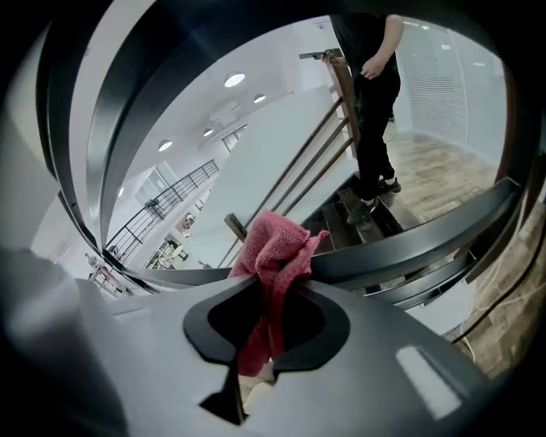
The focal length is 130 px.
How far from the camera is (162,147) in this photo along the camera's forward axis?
9.350ft

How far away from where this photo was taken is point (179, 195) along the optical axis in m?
4.734

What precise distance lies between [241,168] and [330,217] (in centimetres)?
114.9

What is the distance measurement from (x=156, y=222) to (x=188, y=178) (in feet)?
8.271

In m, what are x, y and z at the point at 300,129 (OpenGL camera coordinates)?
(0.275, 0.814, -1.119)

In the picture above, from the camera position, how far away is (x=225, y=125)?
15.052ft

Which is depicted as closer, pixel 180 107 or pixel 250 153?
pixel 250 153

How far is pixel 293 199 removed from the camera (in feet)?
5.244

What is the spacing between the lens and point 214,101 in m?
3.659

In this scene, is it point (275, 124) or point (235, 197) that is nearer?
point (275, 124)

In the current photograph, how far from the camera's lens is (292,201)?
1.617m

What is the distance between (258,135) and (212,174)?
6.341m

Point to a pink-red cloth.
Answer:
(275, 248)

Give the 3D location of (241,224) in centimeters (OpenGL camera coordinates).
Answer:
(-49.3, -19.7, -203.1)

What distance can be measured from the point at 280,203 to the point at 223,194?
808 millimetres

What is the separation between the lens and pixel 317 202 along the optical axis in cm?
155.3

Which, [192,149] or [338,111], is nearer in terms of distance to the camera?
[338,111]

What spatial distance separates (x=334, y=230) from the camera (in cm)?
113.7

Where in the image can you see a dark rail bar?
(409,243)
